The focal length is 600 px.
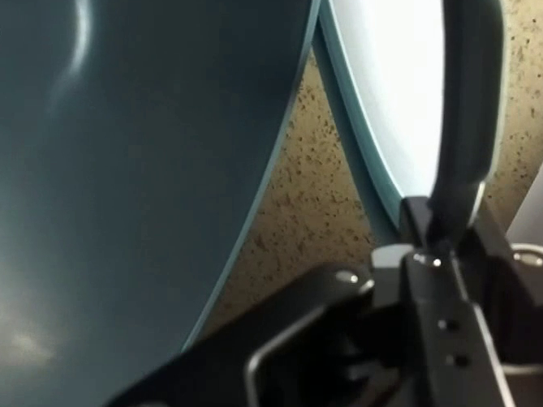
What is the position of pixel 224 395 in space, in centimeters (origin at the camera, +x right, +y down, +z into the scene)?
(-0.7, 2.9, 9.2)

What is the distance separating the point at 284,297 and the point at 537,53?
0.963ft

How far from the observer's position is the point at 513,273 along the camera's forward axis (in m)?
0.120

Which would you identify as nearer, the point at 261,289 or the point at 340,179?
the point at 340,179

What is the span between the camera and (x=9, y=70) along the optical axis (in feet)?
0.822

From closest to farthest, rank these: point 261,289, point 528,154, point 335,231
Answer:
point 528,154 → point 335,231 → point 261,289

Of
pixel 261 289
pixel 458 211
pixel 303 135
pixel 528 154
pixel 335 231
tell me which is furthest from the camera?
pixel 261 289

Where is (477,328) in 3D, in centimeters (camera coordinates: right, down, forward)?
(3.4, 2.1, 9.6)

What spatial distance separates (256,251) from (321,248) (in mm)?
54

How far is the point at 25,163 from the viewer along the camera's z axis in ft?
0.831

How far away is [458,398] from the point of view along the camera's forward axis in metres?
0.078

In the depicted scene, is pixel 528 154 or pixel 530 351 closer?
pixel 530 351

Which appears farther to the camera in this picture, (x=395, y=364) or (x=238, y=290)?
(x=238, y=290)

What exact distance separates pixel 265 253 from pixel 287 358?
1.212 feet

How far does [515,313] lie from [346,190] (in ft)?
1.004

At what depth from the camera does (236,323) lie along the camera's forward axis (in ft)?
0.358

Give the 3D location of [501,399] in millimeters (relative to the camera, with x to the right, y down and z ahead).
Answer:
(30, 26, 77)

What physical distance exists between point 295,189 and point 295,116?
0.058 metres

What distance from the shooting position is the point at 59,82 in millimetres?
250

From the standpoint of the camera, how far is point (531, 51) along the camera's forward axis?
339 millimetres

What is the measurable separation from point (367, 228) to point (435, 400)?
1.179 feet

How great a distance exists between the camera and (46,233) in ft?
0.820

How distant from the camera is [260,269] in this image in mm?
481
